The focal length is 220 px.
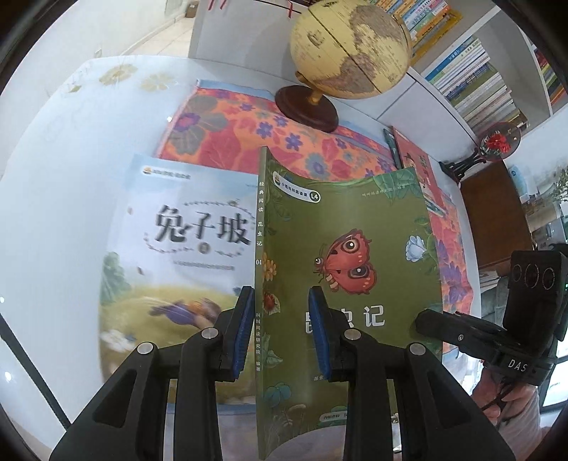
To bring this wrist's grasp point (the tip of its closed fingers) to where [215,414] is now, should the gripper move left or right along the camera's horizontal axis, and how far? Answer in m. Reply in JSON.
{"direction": "left", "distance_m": 0.019}

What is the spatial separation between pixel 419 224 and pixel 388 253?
37 millimetres

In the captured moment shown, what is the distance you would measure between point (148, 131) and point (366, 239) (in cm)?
30.8

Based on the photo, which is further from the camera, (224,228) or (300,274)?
(224,228)

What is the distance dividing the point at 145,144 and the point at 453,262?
66.4 centimetres

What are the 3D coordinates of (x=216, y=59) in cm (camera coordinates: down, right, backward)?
(-38.1, -13.9, -33.6)

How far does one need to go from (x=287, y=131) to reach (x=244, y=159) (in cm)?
9.0

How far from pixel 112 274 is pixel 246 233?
4.95 inches

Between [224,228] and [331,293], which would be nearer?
[331,293]

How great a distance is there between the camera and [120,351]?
0.375 feet

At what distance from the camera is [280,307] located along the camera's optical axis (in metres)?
0.134

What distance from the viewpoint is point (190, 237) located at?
175 millimetres

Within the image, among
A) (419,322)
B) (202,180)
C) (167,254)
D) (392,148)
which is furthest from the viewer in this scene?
(392,148)

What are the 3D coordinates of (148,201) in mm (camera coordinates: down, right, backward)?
(-32, -117, -166)

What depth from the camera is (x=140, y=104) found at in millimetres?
248

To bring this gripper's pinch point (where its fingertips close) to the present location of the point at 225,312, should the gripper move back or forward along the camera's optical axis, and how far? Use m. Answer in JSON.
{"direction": "back", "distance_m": 0.036}

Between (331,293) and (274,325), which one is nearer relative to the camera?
(274,325)

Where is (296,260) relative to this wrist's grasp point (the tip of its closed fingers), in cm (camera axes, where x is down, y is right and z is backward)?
(-1.8, 1.1, -2.1)

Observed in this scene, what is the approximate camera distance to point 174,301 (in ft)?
0.500

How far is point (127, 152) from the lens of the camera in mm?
221

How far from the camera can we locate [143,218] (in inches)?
6.33

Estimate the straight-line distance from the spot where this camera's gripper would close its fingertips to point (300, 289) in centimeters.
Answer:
2.1

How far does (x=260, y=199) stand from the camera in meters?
0.133

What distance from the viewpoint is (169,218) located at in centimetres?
17.1

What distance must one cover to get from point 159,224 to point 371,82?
31.1 cm

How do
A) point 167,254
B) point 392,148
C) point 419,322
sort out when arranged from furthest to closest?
point 392,148, point 167,254, point 419,322

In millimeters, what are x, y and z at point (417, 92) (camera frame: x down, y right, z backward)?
(-360, 338, -371)
